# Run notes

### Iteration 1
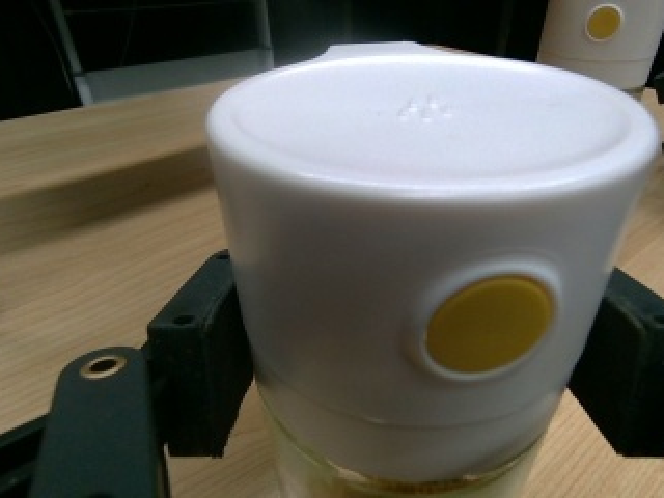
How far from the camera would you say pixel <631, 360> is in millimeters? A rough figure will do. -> 66 mm.

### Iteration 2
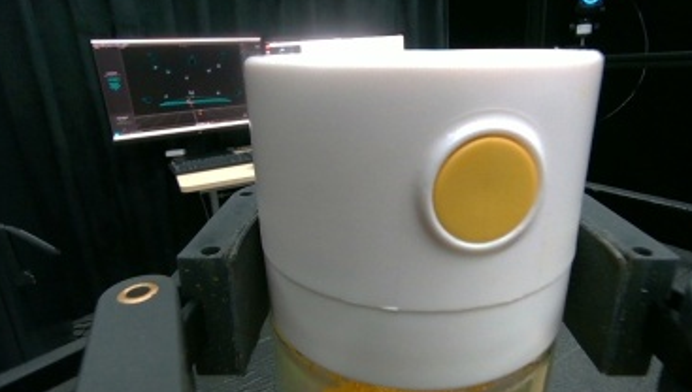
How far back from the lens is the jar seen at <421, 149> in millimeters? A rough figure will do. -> 49 mm.
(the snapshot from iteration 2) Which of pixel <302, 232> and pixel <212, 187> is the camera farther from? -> Pixel <212, 187>.
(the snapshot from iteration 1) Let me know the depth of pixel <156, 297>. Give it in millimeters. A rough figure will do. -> 260 mm.

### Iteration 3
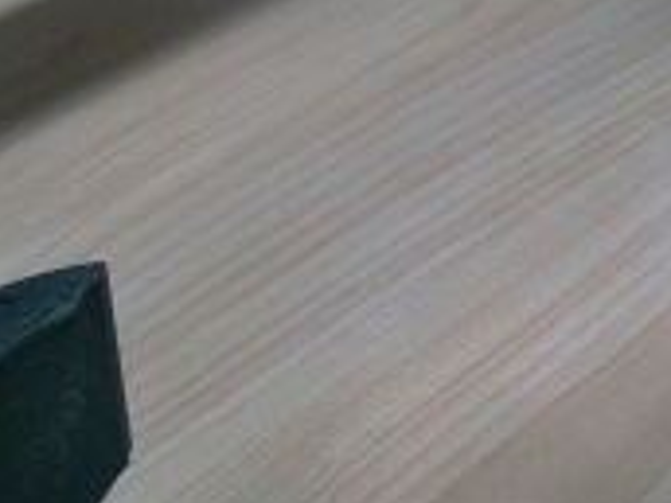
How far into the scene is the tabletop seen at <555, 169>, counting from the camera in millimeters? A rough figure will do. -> 250 mm.
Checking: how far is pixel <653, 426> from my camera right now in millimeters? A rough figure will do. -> 181 mm.
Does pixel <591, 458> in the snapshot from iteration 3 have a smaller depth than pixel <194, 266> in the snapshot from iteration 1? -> Yes.
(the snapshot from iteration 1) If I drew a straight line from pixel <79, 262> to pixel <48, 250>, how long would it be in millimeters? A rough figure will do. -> 31 mm.
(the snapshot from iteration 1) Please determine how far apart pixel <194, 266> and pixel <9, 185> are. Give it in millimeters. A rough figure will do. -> 214 mm.
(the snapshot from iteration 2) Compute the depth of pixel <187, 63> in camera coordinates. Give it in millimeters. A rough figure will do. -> 1451 mm.
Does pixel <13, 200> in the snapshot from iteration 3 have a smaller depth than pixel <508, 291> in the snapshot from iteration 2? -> No.
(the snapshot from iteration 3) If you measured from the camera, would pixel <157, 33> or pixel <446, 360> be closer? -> Pixel <446, 360>.
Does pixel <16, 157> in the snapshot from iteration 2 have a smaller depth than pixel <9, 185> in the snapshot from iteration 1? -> No.
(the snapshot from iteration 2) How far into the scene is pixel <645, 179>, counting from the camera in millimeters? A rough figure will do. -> 1164 mm.
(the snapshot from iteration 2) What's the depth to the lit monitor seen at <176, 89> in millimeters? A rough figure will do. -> 1454 mm.
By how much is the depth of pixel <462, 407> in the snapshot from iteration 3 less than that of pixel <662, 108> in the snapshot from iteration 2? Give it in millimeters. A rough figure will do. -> 879 mm.
